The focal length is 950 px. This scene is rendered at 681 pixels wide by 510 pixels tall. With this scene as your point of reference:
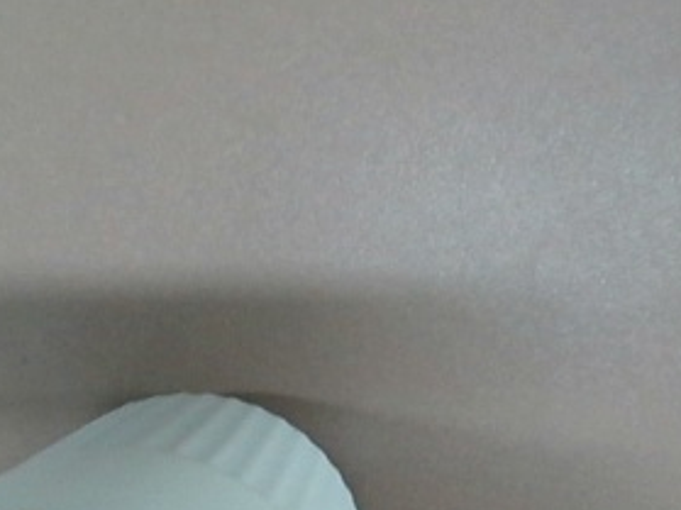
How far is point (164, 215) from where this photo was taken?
0.213 metres

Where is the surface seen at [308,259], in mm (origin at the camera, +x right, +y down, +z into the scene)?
(-7, 1, 211)

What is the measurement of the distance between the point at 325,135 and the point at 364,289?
3.5 cm

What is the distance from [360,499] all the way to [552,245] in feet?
0.235

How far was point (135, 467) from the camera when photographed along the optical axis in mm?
147

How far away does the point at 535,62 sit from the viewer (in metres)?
0.209

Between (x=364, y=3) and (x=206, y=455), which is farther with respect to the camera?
(x=364, y=3)

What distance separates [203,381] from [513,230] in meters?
0.077

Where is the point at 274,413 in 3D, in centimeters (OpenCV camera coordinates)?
(-1.5, 3.6, 21.2)

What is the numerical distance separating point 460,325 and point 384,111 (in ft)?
0.164

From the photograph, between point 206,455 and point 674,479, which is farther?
point 674,479

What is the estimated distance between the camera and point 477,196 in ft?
0.686

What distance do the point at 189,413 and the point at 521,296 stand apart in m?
0.076

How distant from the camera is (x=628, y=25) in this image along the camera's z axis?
208mm

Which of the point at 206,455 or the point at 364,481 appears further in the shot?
the point at 364,481

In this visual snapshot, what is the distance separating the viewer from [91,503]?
127mm

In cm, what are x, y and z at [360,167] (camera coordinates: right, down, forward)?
(0.5, -1.9, 21.0)

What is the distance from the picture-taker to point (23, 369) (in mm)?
214

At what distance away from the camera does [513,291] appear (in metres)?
0.209

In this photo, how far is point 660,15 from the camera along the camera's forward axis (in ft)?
0.680
